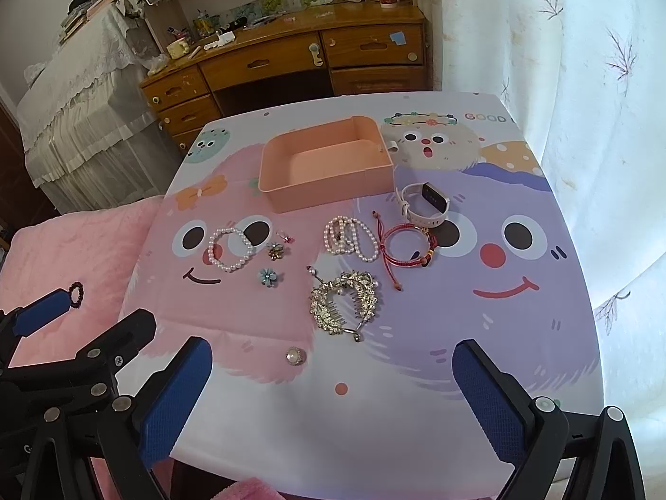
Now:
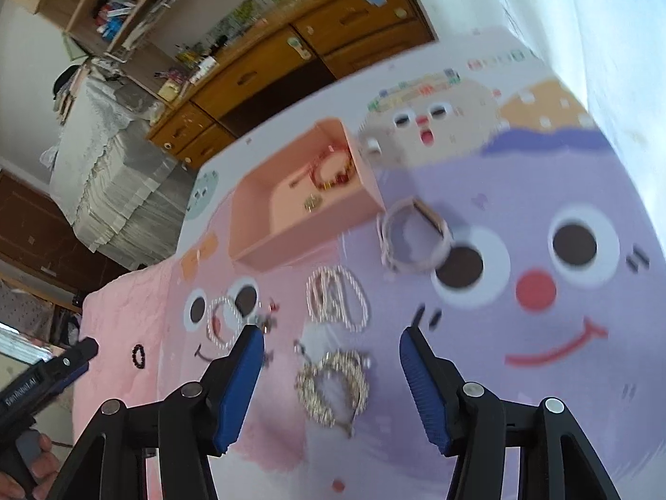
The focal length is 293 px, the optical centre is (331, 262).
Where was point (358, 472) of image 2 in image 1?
[361, 373]
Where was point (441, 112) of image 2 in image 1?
[440, 139]
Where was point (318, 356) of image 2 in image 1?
[331, 277]
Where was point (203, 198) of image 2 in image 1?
[209, 149]
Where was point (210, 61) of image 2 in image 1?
[231, 36]
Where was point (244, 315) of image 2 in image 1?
[254, 244]
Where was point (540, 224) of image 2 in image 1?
[498, 220]
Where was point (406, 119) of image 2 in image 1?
[413, 136]
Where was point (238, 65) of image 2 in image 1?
[256, 49]
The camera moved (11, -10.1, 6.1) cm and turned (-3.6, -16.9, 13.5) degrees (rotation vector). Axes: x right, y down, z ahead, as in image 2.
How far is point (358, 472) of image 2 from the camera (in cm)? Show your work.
Same point in image 1: (361, 373)
Lens distortion: too large to triangulate
Depth: about 19.8 cm
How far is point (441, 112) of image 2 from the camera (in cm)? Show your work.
Same point in image 1: (440, 139)
Lens distortion: too large to triangulate
Depth: about 28.4 cm
